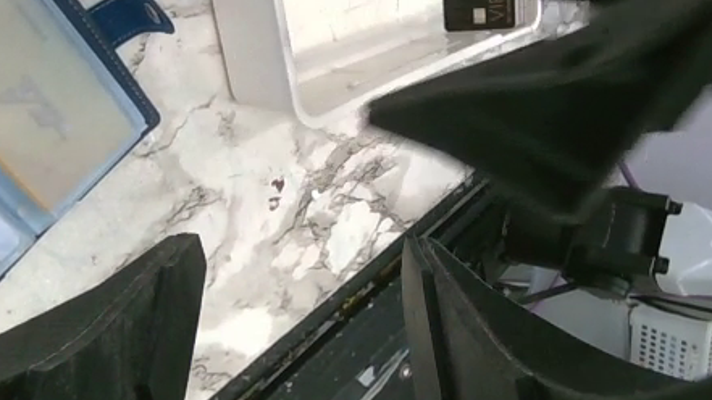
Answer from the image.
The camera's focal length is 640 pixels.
tool tip to the white tray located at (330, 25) (m) ... 0.269
